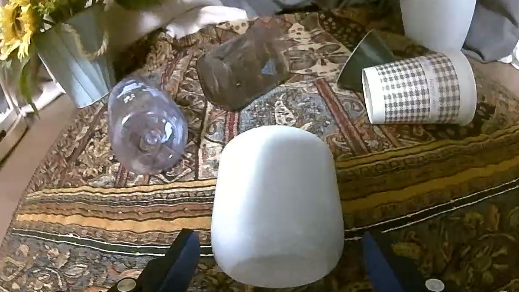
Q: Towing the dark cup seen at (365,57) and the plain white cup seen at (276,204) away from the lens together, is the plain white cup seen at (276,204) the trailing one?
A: Yes
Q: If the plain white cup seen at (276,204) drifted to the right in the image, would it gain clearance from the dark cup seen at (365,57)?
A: No
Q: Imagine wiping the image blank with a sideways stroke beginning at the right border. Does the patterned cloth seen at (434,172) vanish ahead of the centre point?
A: Yes
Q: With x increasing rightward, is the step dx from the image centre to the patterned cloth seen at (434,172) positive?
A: Yes
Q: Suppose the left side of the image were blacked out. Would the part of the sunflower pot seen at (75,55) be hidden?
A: Yes
